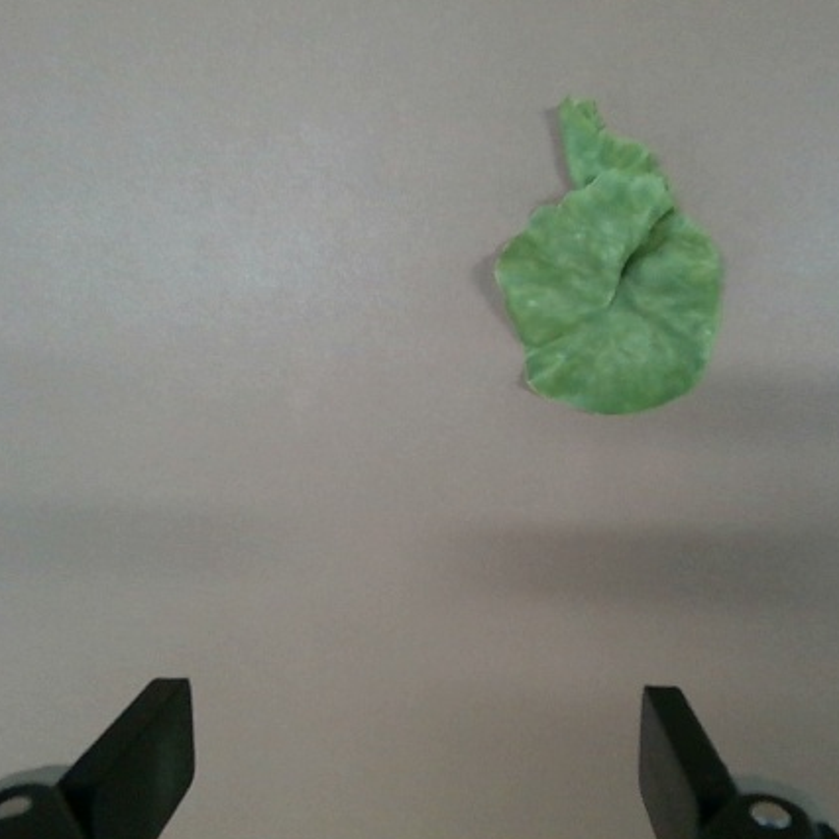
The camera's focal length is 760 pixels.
Measured from the camera, the wrinkled green lettuce is 35.2 cm away.
The wrinkled green lettuce measures 9.9 cm across.
